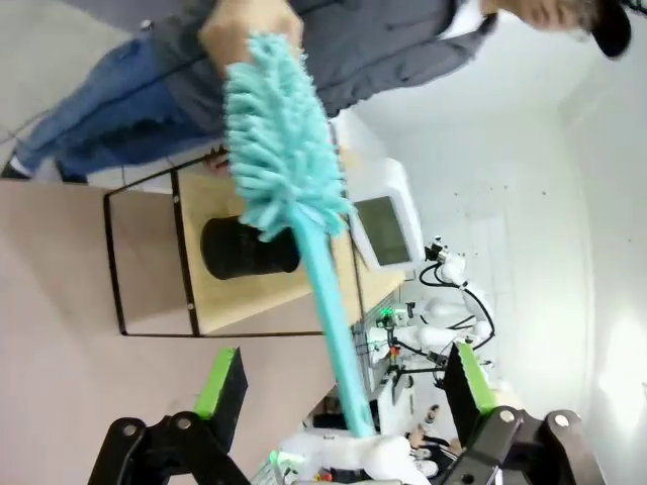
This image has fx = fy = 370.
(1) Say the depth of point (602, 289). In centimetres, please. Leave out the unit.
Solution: 255
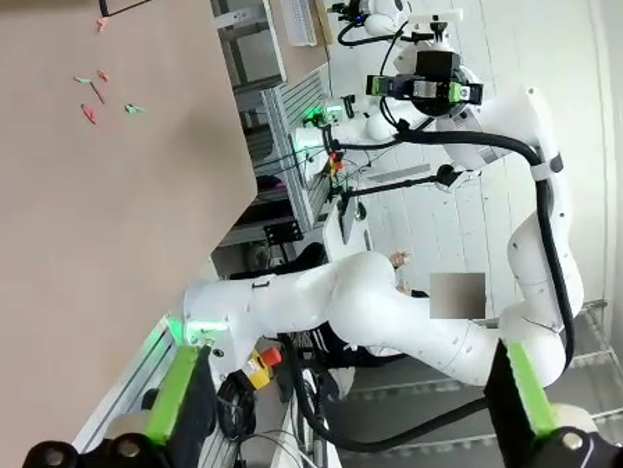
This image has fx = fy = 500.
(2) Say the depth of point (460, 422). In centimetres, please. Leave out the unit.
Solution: 306
